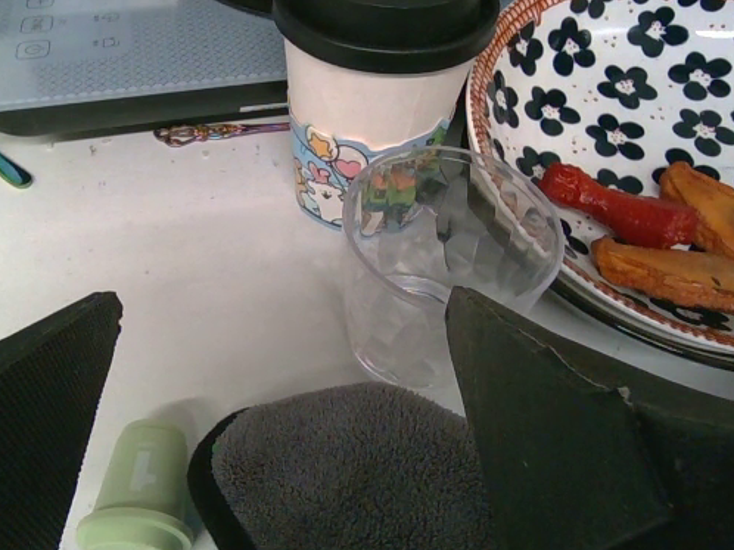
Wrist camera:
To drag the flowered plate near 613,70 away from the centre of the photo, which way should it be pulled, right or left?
right

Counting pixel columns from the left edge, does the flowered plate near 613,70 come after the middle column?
yes

